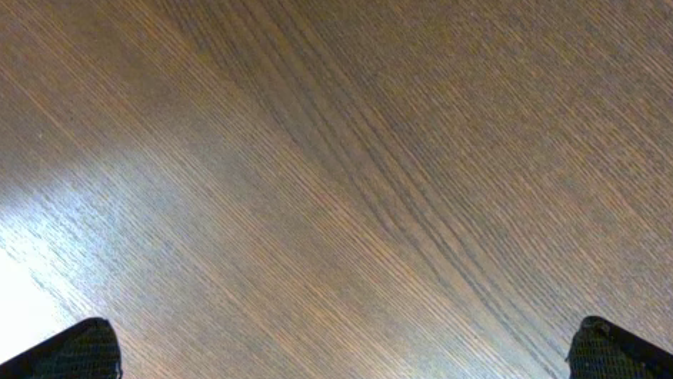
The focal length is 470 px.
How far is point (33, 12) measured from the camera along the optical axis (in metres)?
0.264

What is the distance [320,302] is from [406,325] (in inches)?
1.99

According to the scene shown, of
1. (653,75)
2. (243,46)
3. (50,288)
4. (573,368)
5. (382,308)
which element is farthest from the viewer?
(50,288)

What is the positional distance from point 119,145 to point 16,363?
0.220 meters

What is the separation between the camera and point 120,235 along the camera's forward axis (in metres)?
0.289

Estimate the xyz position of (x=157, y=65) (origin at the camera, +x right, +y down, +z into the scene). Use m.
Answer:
(-0.098, -0.068, 0.255)

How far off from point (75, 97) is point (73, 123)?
15 mm

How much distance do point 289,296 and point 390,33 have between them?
157 mm

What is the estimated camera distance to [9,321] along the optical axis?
0.327 meters

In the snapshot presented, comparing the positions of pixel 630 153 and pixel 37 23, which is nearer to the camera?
pixel 630 153

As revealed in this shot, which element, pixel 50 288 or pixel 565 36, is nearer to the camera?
pixel 565 36

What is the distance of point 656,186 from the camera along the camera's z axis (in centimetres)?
21.6

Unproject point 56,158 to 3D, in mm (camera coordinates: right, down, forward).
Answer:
(-170, -19, 285)

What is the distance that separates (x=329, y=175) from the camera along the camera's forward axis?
9.85 inches

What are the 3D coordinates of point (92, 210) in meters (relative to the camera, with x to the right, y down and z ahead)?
(-0.150, 0.013, 0.289)

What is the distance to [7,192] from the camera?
0.299m

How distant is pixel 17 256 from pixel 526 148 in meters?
0.322

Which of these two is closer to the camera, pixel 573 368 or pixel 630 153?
pixel 573 368

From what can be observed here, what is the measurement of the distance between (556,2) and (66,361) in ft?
0.735

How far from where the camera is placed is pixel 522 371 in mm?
255

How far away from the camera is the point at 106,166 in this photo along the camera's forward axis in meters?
0.279

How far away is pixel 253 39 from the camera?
24.0cm

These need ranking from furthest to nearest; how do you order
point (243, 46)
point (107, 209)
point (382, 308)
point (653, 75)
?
point (107, 209) → point (382, 308) → point (243, 46) → point (653, 75)
